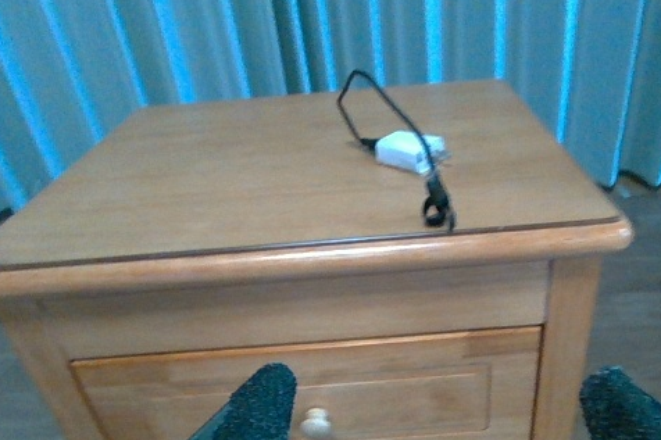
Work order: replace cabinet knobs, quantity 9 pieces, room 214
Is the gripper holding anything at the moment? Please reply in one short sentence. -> No, the gripper doesn't appear to be holding anything.
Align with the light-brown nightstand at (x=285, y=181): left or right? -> left
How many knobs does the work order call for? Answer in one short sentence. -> The work order calls for 9 pieces.
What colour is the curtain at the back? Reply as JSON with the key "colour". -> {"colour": "blue"}
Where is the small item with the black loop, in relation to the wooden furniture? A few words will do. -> on top of it
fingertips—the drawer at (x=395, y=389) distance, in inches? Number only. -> 14.3
